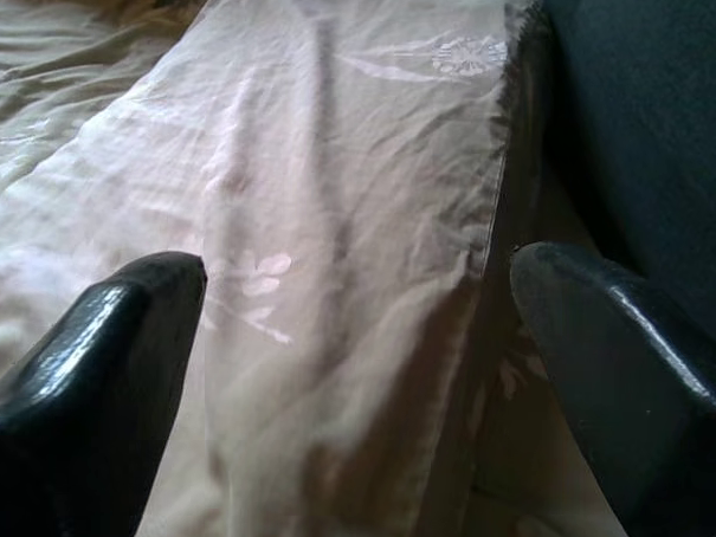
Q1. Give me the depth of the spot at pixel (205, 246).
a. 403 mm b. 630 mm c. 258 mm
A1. c

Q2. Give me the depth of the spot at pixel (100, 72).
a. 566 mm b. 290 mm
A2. a

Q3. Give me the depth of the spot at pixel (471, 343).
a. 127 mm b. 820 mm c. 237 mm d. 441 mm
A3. c

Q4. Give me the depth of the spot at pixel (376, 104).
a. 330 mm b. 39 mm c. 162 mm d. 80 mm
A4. a

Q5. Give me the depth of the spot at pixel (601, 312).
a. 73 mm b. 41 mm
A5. a

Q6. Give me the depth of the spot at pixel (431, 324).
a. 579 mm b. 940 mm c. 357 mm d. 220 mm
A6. d

